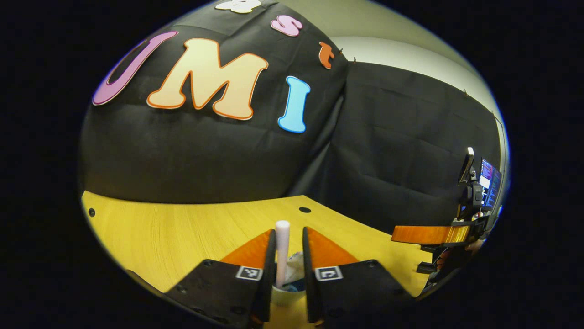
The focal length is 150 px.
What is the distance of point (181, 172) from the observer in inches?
13.66

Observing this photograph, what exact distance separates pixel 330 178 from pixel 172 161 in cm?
80.9

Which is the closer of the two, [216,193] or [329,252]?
[329,252]

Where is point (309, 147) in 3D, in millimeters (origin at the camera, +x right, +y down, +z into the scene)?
(88, -124, 723)

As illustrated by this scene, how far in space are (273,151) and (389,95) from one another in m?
0.783

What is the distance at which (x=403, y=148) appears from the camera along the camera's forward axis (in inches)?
23.97

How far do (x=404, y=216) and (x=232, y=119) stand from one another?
944 mm

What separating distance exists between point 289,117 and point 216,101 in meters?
0.307

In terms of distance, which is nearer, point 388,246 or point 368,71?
point 388,246

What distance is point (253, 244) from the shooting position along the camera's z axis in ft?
0.341

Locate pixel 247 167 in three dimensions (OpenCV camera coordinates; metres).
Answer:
(-0.163, -0.007, 0.513)

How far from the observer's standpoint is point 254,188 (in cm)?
56.6

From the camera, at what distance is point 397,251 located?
324mm

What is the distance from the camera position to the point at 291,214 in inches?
21.62

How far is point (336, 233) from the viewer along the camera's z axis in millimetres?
441

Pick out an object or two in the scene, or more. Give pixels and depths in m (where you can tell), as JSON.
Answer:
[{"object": "cup", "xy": [286, 289]}, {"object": "toothbrush", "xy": [282, 251], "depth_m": 0.125}]

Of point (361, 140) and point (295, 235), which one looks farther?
point (361, 140)

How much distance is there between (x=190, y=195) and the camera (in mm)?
389
